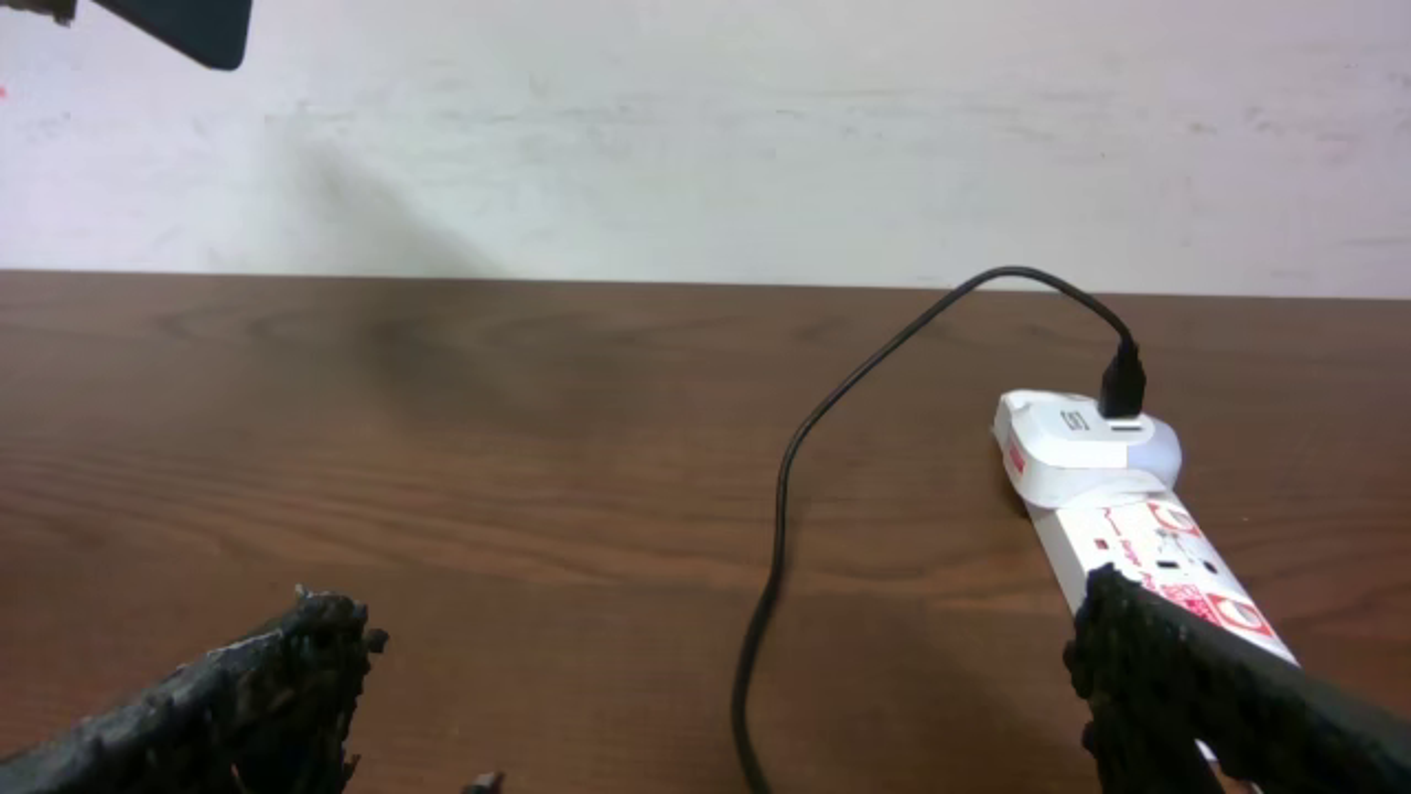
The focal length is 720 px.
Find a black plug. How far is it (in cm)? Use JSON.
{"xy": [1125, 378], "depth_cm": 32.4}
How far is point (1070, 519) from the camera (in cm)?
32.1
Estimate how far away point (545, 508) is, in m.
0.375
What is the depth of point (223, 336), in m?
0.563
